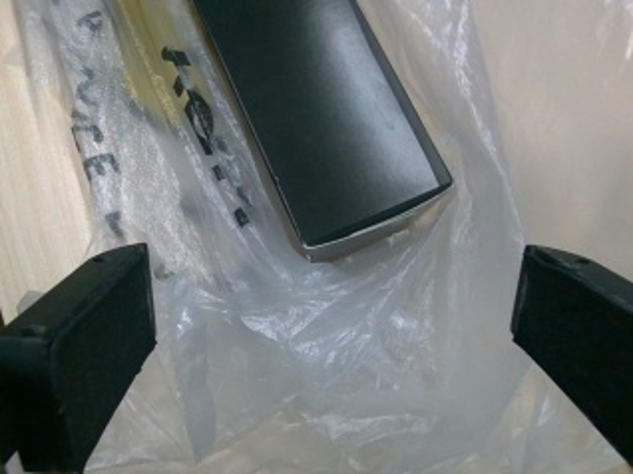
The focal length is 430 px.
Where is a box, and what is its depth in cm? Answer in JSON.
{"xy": [323, 120], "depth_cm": 13.2}
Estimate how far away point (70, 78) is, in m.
0.164
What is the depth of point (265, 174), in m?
0.137
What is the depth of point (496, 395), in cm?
16.2
